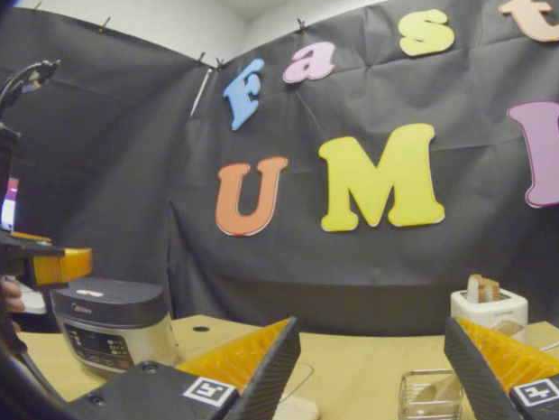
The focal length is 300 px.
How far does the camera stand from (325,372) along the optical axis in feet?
1.75

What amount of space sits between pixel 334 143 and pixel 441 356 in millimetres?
739

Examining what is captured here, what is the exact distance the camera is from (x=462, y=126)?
64.4cm

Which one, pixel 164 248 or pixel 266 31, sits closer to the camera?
pixel 164 248

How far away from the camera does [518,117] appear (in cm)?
53.7

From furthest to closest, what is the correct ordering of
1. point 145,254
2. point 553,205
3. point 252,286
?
1. point 145,254
2. point 252,286
3. point 553,205

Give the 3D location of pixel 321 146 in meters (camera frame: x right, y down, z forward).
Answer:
(0.127, -0.228, 0.916)

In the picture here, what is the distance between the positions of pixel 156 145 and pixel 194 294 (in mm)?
732

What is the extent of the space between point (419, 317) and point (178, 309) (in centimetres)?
101.6

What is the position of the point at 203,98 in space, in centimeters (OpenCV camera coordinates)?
(-42.6, -62.6, 139.5)

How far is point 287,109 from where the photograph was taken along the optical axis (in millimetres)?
1062

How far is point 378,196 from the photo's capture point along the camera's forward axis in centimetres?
76.2

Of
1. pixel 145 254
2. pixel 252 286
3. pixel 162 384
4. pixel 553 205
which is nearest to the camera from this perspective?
pixel 162 384

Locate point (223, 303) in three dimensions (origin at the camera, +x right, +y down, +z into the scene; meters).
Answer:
(-0.232, 0.385, 1.060)

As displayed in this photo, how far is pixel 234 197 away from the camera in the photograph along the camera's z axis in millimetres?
1098

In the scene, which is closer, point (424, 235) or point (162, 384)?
point (162, 384)

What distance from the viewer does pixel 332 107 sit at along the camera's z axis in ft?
3.06

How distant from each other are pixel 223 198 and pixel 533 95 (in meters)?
1.11

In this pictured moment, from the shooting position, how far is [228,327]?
0.94 metres

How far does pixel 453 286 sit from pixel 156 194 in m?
1.19

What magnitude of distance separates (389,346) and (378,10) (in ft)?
4.49

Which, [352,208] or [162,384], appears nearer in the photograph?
[162,384]

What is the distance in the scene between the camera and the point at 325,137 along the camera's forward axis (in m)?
0.92
